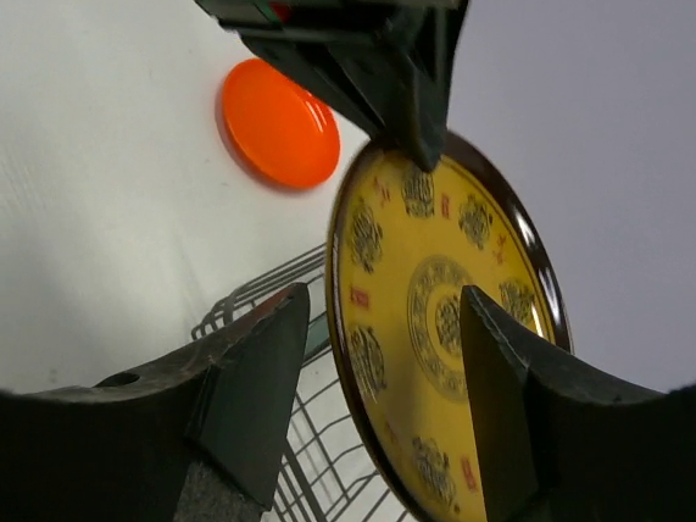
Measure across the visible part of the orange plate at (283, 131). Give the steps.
Physical span ~ 14.4 cm
Edges: (223, 90), (334, 168)
Apparent span = sqrt((334 - 223)**2 + (168 - 90)**2) = 136 px
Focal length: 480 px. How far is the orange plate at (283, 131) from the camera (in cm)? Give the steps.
Distance from the camera = focal length * physical span / apparent span = 480 * 14.4 / 136 = 50.8 cm
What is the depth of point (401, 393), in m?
0.142
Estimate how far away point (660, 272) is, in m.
0.666
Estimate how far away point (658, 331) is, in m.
0.689
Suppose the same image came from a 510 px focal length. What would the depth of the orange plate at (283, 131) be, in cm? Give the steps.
Distance from the camera = focal length * physical span / apparent span = 510 * 14.4 / 136 = 54.0 cm
